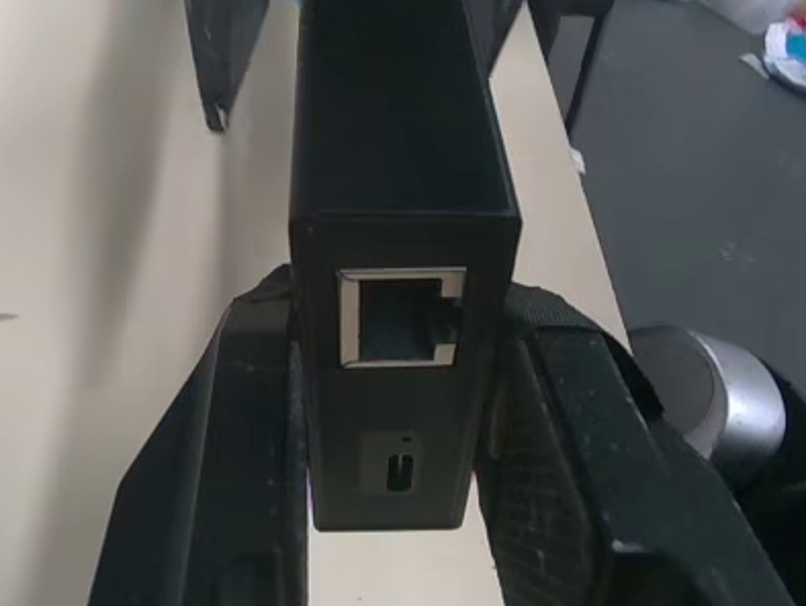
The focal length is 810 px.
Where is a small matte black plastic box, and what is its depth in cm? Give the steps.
Position in the image: (399, 134)
Edges: (289, 244), (518, 244)
Size in the image = 518 - 289 = 229 px
Real size ~ 2.1 cm
Depth = focal length * real size / size in the image = 810 * 2.1 / 229 = 7.4 cm
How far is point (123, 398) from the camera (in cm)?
17.6
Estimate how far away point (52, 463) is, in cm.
16.2
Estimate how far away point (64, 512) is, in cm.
15.6
